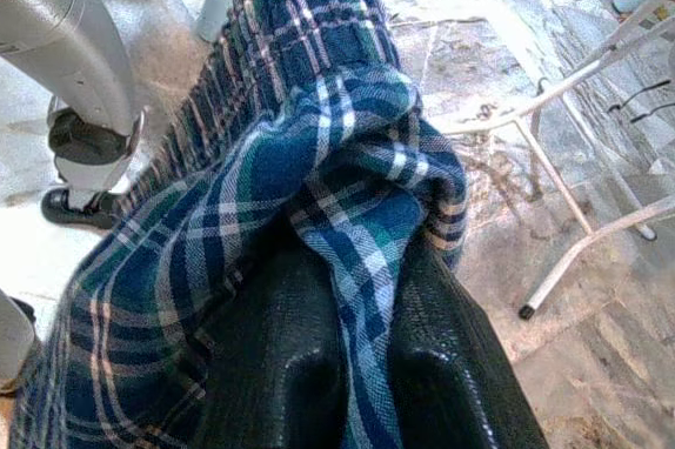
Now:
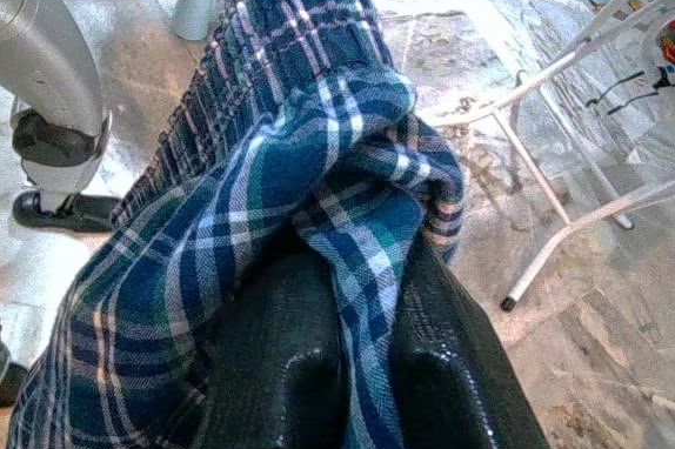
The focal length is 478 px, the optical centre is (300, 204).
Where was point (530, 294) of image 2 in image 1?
[549, 303]
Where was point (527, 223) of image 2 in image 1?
[547, 232]
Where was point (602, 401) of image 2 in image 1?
[621, 413]
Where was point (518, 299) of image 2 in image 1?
[536, 307]
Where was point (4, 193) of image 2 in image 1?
[34, 189]
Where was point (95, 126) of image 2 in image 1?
[128, 126]
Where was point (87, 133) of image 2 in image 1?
[120, 133]
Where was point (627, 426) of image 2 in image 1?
[646, 439]
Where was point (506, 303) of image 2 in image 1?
[524, 312]
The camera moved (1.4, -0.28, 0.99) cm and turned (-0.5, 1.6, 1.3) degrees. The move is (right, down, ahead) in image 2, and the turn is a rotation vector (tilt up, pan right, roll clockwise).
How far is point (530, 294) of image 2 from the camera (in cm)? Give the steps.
Same point in image 1: (549, 303)
Lens distortion: small
Without the rotation = (549, 303) rotated by (0.5, -1.6, -1.3) degrees = (534, 292)
Parallax in x = 534 - 530 = 4 px, too small to triangulate
Estimated depth ≈ 111.7 cm
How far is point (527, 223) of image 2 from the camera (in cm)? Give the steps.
Same point in image 1: (547, 232)
Lens distortion: small
Without the rotation = (547, 232) rotated by (0.5, -1.6, -1.3) degrees = (531, 222)
Parallax in x = 531 - 527 = 4 px, too small to triangulate
Estimated depth ≈ 120.4 cm
